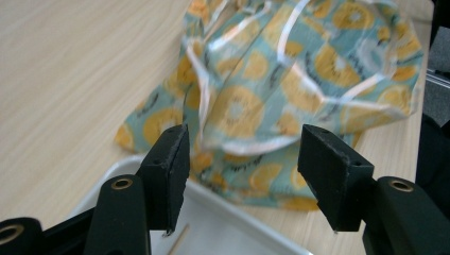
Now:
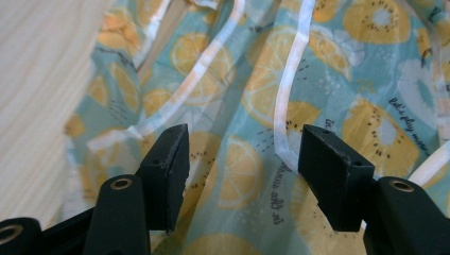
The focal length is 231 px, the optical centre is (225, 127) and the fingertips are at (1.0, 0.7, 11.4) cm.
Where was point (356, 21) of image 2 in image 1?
[339, 18]
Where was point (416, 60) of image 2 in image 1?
[373, 40]
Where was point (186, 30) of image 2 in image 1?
[233, 21]
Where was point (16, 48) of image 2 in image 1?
[132, 22]
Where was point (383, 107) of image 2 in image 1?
[345, 58]
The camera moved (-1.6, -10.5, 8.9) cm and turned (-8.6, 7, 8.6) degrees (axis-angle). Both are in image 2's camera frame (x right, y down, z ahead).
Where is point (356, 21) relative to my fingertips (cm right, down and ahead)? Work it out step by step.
In image 1: (339, 18)
Lens distortion: small
Corrected for the turn = (339, 18) rotated by (8.6, -7, -8.6) degrees = (294, -36)
Shift in x = 294 − 356 = -62 px
Pixels from centre = 294 − 225 = 69 px
Depth = (focal length × move right − pixels from centre × move ahead) ÷ shift = (231 × (-1.6) − 69 × 8.9) ÷ (-62) = (-369.6 − 614.1) ÷ (-62) = -983.7 ÷ (-62) = 15.9 cm
Right of the camera = (x − centre x) × depth ÷ focal length = (356 − 225) × 15.9 ÷ 231 = 9.0 cm
Down from the camera = (y − centre y) × depth ÷ focal length = (21 − 127) × 15.9 ÷ 231 = -7.3 cm
Offset = (right, down, depth) − fingertips = (9.0, -7.3, 15.9) − (1.0, 0.7, 11.4) = (8.0, -8.0, 4.5) cm
Would closing now pinch that exact spot? no
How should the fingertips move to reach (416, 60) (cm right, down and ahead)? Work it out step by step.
In image 1: (373, 40)
Lens distortion: small
Corrected for the turn = (373, 40) rotated by (8.6, -7, -8.6) degrees = (328, -15)
Shift in x = 328 − 416 = -88 px
Pixels from centre = 328 − 225 = 103 px
Depth = (focal length × move right − pixels from centre × move ahead) ÷ shift = (231 × (-1.6) − 103 × 8.9) ÷ (-88) = (-369.6 − 916.7) ÷ (-88) = -1286.3 ÷ (-88) = 14.6 cm
Right of the camera ≈ 12.2 cm
Down from the camera ≈ -4.4 cm
Offset = (right, down, depth) − fingertips = (12.2, -4.4, 14.6) − (1.0, 0.7, 11.4) = (11.2, -5.1, 3.2) cm
Would closing now pinch that exact spot? no
